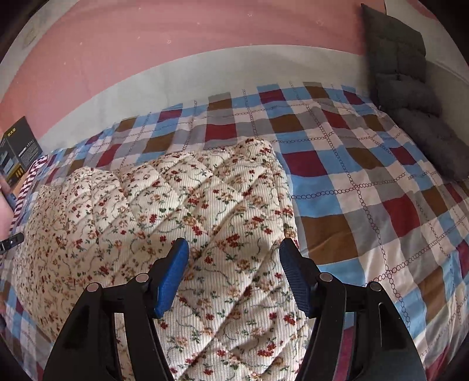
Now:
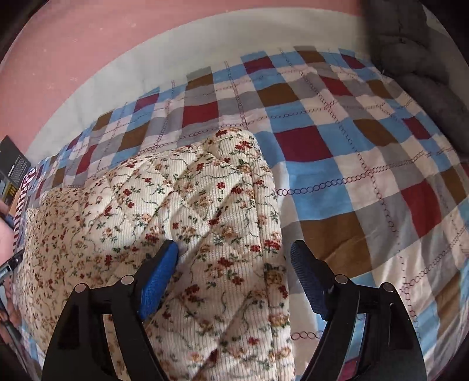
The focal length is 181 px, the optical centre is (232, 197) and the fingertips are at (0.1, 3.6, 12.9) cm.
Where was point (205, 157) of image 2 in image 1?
[237, 156]
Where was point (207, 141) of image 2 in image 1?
[237, 146]
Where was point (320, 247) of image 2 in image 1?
[316, 236]
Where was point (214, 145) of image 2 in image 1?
[244, 149]
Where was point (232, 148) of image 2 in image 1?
[258, 151]
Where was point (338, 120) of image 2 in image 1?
[334, 147]
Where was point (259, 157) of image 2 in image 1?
[276, 160]
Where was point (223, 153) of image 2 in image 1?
[251, 154]
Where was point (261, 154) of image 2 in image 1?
[276, 161]
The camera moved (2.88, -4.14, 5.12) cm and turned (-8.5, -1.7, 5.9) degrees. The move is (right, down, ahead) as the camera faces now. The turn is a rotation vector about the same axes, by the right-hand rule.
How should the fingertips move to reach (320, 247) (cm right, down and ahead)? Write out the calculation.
Match in image 1: (316, 236)
Lens distortion: noticeable, but triangulation still works here
Without the rotation = (316, 236) rotated by (8.5, 1.7, -5.9) degrees = (323, 200)
Parallax in y = 200 - 247 = -47 px
Pixels from centre = 200 - 197 = 3 px
Depth = (focal length * move down - pixels from centre * move ahead) / parallax = (181 * (-4.14) - 3 * 5.12) / (-47) = (-749.34 - 15.36) / (-47) = -764.7 / (-47) = 16.3 cm
Right of the camera ~ 8.9 cm
Down from the camera ~ 5.1 cm
Offset = (right, down, depth) - fingertips = (8.9, 5.1, 16.3) - (0.1, 3.6, 12.9) = (8.8, 1.5, 3.4) cm
Is that point where the fingertips would close? no
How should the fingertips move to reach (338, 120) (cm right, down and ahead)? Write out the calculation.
Match in image 1: (334, 147)
Lens distortion: too large to triangulate
Estimated depth ~ 24.2 cm
Right of the camera ~ 17.5 cm
Down from the camera ~ -12.7 cm
Offset = (right, down, depth) - fingertips = (17.5, -12.7, 24.2) - (0.1, 3.6, 12.9) = (17.4, -16.3, 11.3) cm
Is that point where the fingertips would close? no
